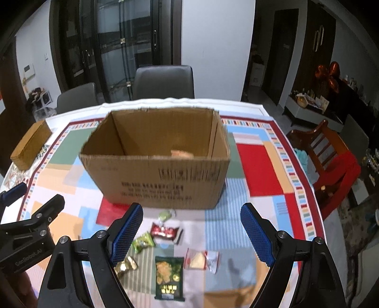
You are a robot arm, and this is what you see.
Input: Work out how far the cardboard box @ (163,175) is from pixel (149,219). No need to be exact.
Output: 133 mm
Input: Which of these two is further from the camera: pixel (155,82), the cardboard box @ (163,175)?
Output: pixel (155,82)
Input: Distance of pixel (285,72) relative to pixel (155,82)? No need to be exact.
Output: 2455 mm
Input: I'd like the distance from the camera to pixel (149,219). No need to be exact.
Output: 277 mm
